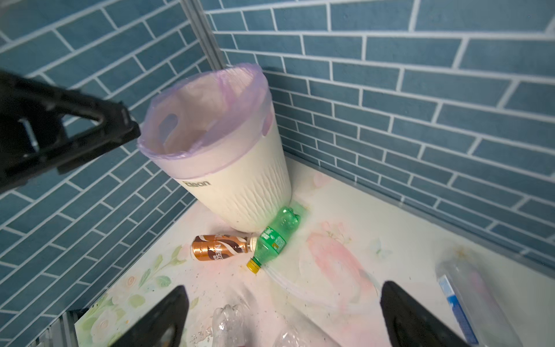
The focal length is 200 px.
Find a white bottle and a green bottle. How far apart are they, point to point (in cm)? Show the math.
White bottle: pixel (486, 328), depth: about 29.0 cm
Green bottle: pixel (272, 240), depth: about 44.5 cm
Offset in the image plane: about 33.7 cm
Depth offset = 44.5 - 29.0 = 15.5 cm
Distance = sqrt(offset in the image plane^2 + depth offset^2) = sqrt(33.7^2 + 15.5^2) = 37.1 cm
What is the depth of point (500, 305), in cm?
33.8
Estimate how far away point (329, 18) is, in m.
0.318
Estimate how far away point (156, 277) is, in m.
0.530
